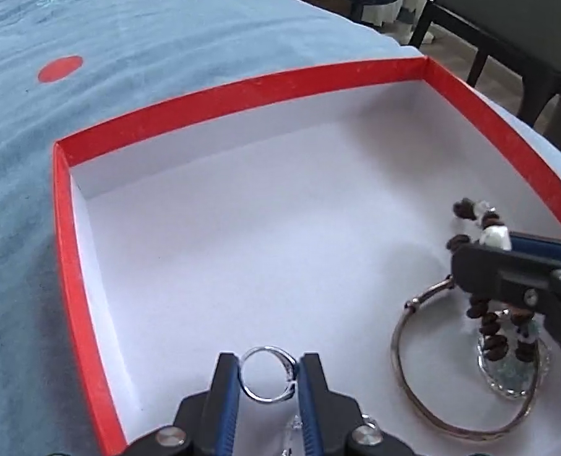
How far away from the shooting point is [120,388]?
0.362 feet

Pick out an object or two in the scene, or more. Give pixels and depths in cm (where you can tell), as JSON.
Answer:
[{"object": "red box", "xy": [62, 194], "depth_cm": 12.7}, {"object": "silver ring", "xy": [266, 375]}]

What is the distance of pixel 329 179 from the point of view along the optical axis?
183mm

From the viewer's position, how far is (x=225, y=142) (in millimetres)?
184

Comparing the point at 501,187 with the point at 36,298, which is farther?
the point at 501,187

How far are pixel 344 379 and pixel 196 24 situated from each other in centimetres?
33.8

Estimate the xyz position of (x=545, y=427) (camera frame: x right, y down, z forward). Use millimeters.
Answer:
(110, 78, 112)

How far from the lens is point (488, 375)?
125 mm

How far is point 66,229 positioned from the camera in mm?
118

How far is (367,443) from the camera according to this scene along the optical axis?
0.072 m

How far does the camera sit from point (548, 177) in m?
0.150

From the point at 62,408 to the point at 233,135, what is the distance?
14.2cm

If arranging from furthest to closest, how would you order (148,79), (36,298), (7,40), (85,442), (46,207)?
(7,40)
(148,79)
(46,207)
(36,298)
(85,442)

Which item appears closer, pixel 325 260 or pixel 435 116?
pixel 325 260

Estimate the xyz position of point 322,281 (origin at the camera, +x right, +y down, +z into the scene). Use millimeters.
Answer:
(17, 21, 149)

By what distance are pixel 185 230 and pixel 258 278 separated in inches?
1.54

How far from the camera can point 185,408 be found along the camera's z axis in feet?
0.296

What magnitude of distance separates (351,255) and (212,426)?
98mm
